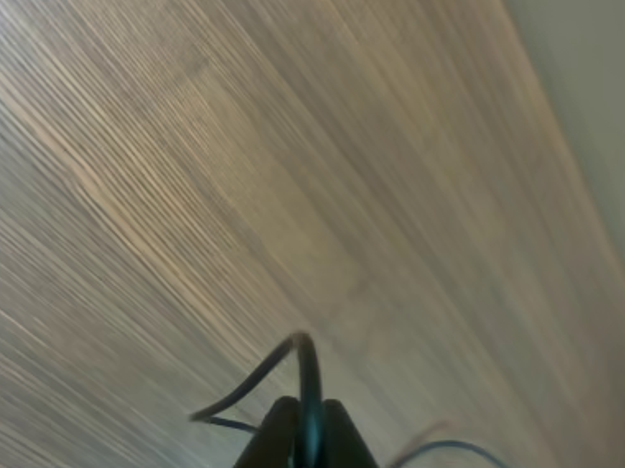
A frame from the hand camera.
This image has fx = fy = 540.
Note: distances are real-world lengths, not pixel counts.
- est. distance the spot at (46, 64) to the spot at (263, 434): 223 millimeters
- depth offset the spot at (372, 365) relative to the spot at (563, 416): -153 millimeters
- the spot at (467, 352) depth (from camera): 420 millimeters
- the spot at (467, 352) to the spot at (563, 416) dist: 171 millimeters
